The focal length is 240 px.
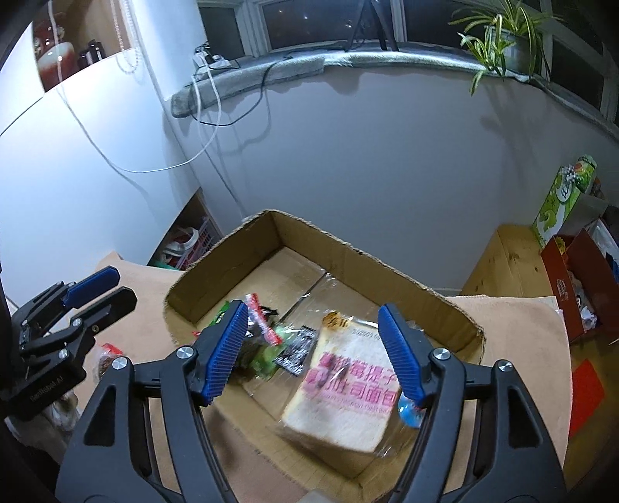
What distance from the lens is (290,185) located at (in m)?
0.650

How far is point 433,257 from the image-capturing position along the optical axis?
744 millimetres

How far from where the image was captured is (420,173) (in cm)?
53.0

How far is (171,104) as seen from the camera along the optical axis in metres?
0.480

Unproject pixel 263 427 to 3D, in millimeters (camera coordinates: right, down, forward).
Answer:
(-39, 148, 148)

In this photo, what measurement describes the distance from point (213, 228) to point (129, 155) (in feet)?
1.506

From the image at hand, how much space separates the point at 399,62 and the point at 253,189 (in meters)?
0.527

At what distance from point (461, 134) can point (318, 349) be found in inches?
20.92

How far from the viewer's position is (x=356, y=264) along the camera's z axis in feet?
0.733

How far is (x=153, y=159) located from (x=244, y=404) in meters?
0.625

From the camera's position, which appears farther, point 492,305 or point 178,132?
point 178,132

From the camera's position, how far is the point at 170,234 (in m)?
0.756

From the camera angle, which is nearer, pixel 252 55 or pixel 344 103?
pixel 344 103

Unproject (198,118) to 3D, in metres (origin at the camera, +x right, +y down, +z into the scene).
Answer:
(-0.279, -0.310, 0.483)

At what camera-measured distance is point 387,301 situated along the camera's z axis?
221 millimetres

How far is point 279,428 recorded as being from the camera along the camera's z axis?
153 mm

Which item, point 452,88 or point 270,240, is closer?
point 270,240
